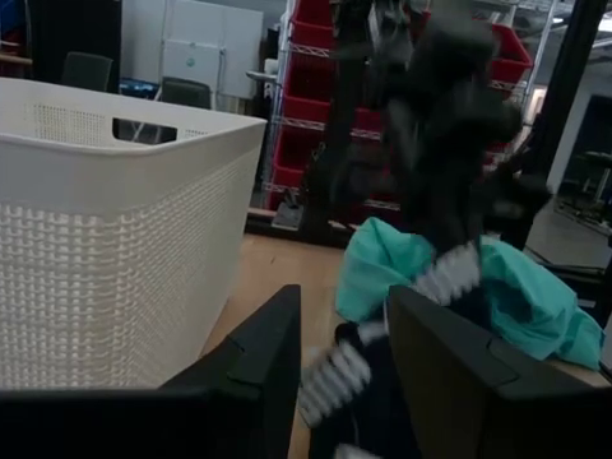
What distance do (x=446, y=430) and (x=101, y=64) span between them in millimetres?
4746

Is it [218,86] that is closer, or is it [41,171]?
[41,171]

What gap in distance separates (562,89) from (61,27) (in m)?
4.908

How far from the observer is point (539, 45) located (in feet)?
12.482

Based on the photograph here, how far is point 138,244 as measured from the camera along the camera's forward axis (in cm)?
17.6

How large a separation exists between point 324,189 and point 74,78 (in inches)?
164.62

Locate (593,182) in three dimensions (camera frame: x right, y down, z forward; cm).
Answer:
(352.6, -57.0, 497.4)

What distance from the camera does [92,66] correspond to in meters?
4.017

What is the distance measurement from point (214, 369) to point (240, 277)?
52.0 cm

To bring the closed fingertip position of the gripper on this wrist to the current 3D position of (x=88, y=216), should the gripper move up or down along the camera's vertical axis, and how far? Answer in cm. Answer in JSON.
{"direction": "up", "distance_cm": 2.5}

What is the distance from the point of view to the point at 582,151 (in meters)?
5.088

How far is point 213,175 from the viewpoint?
0.900 ft

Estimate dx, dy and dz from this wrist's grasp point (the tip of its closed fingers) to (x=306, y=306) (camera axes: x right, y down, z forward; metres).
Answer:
(-0.011, 0.078, 0.417)

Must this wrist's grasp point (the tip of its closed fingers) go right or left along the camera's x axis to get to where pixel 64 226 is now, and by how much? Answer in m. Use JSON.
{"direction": "left", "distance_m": 0.102}

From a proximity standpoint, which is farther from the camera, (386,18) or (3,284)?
(386,18)

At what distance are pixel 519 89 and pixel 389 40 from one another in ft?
6.556

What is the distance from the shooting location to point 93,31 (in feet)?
14.206

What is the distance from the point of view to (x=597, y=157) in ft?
16.261

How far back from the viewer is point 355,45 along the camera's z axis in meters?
0.641

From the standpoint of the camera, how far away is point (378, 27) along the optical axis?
524 mm

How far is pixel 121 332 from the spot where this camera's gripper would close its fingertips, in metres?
0.124

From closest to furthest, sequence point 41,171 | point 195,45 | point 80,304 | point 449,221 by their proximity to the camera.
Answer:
point 41,171
point 80,304
point 449,221
point 195,45

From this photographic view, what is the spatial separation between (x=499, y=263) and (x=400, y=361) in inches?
14.24

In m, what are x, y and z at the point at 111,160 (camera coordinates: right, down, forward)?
(-0.070, -0.025, 0.148)

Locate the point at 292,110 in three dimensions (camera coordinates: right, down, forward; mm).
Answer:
(-70, -624, 2174)

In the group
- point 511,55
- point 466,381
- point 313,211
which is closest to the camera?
point 466,381

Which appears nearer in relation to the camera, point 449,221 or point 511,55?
point 449,221
